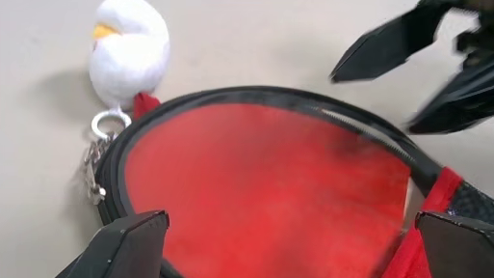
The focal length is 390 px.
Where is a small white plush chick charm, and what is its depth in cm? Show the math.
Location: (128, 49)
Endpoints: (92, 45), (168, 58)
Size in the image = √((168 - 92)² + (58 - 45)²) = 77 px
Physical size ≈ 4.1 cm
Depth = focal length · physical size / size in the image = 390 · 4.1 / 77 = 20.8 cm
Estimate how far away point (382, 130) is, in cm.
24.9
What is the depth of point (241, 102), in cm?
24.2
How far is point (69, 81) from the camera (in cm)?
24.7
